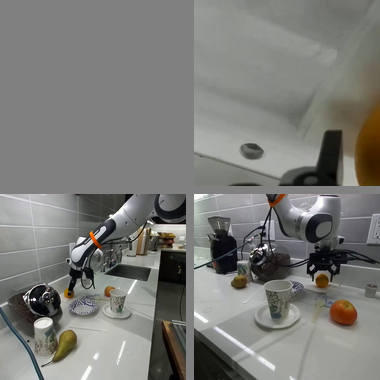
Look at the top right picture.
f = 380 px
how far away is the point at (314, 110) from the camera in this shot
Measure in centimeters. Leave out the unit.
19
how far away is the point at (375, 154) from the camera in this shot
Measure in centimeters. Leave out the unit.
15
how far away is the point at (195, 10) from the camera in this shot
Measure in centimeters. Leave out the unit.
17
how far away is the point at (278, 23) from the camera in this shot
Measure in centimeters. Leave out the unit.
17
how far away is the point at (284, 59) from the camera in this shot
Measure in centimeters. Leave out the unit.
18
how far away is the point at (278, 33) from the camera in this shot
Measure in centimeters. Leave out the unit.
17
